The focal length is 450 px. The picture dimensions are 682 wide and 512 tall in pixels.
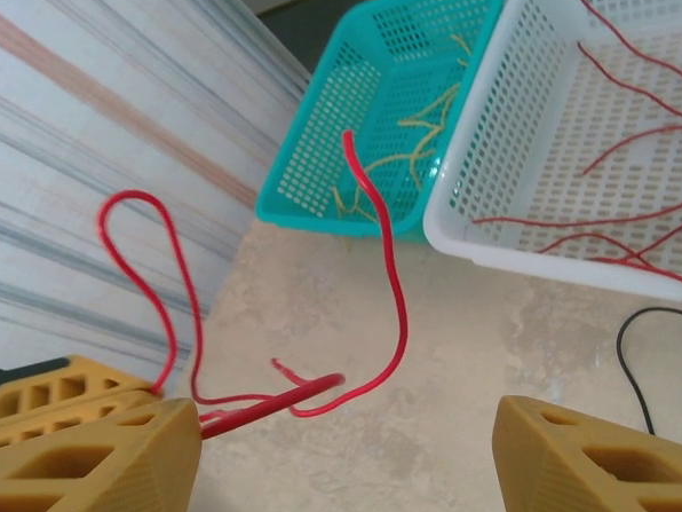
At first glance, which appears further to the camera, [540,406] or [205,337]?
[205,337]

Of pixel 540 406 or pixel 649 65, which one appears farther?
pixel 649 65

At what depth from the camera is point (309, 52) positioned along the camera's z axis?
2706mm

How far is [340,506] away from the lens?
0.46 metres

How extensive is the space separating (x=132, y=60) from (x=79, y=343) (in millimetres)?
431

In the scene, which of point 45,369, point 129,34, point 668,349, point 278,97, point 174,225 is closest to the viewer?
point 45,369

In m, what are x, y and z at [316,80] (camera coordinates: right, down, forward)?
(-0.035, -0.246, 0.631)

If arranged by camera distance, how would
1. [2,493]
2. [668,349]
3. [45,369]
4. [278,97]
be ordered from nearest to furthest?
[2,493] < [45,369] < [668,349] < [278,97]

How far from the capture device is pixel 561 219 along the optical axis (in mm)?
434

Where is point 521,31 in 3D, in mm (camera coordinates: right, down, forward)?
(185, -230, 458)

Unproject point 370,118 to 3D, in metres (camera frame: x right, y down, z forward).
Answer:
(0.044, -0.207, 0.680)

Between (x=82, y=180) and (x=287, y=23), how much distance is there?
2.82 metres

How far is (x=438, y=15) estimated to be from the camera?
590 millimetres

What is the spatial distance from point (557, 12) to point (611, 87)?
10.2 centimetres

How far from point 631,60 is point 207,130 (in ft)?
2.01

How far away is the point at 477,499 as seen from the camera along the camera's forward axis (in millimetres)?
385

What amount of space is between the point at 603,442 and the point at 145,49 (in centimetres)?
77.8

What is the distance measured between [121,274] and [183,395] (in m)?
0.21

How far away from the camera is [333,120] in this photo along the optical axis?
650mm

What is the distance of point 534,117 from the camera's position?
47.6cm

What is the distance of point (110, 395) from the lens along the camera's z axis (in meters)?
0.17

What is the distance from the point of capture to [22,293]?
61.3 centimetres

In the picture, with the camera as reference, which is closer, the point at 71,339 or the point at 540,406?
the point at 540,406
